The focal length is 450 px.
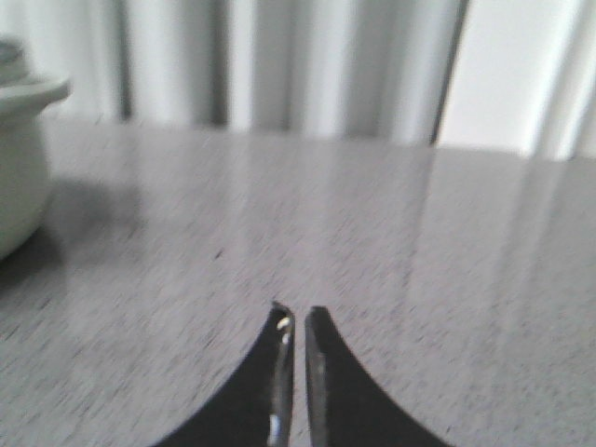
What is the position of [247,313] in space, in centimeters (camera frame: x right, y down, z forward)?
(-3.5, 6.4, 29.3)

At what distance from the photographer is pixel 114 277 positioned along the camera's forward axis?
0.320 metres

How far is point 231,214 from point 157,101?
0.294 meters

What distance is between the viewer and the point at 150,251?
1.171 feet

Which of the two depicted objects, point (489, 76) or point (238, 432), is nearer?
point (238, 432)

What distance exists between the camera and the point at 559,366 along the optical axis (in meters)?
0.265

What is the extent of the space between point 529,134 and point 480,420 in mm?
533

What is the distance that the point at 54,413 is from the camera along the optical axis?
0.213 m

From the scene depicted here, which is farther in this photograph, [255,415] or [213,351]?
[213,351]

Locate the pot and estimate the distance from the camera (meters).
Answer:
(20,169), 0.292 meters

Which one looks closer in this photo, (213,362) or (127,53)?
(213,362)

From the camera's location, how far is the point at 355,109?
0.661 m

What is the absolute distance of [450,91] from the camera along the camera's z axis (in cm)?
64.8

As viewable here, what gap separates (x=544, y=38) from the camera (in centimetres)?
60.6

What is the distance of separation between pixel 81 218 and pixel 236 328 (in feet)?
0.680

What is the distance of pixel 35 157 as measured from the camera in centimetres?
30.5

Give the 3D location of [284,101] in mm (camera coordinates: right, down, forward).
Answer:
(-25, -160, 650)

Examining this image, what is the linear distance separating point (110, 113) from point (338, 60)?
13.11 inches
